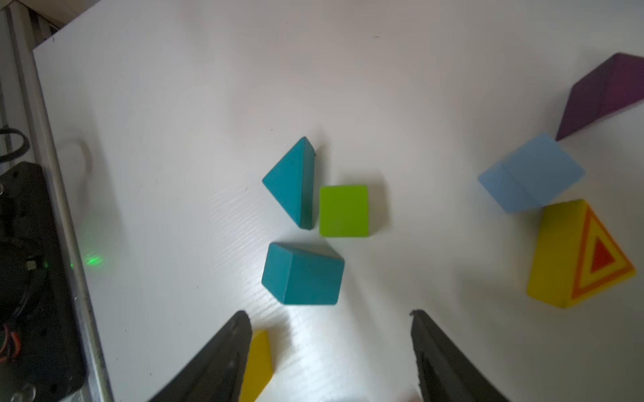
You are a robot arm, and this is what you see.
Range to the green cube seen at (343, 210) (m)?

The camera is 0.136 m from the green cube seen at (343, 210).

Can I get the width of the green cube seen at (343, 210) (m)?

0.029 m wide.

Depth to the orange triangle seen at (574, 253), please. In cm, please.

About 11.8 cm from the camera.

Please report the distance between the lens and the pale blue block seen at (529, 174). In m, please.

The camera is 0.127 m from the pale blue block seen at (529, 174).

